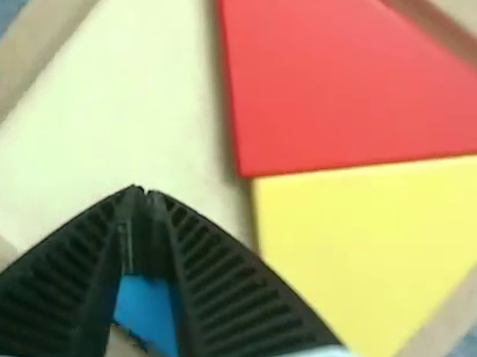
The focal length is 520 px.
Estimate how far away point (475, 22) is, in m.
0.110
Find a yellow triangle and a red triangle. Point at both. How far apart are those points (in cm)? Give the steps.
Yellow triangle: at (373, 242), depth ≈ 11.2 cm
Red triangle: at (340, 85), depth ≈ 11.1 cm
Gap across the image ≈ 3.4 cm
Depth gap = 11.2 - 11.1 = 0.1 cm
Total distance = √(gap across the image² + depth gap²) = √(3.4² + 0.1²) = 3.4 cm
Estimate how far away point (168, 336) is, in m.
0.114
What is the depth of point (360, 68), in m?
0.111
